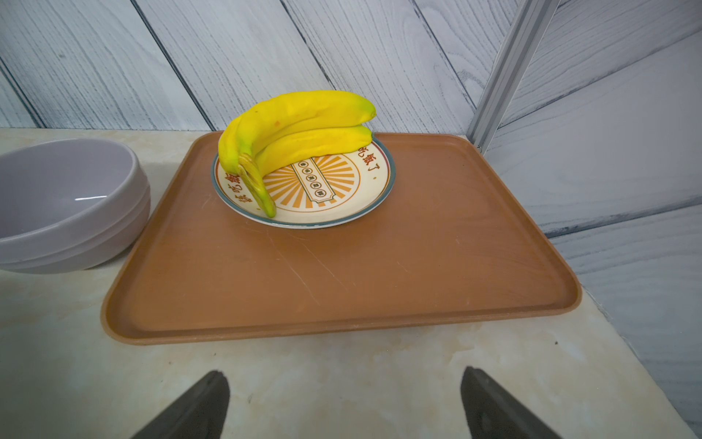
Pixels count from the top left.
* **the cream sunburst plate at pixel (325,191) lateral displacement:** 25 mm to the left
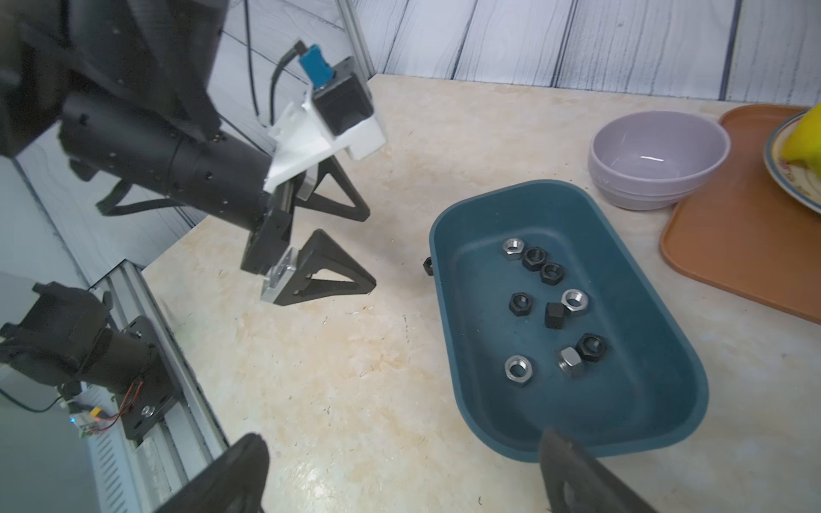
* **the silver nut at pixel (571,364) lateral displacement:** 141 mm to the right
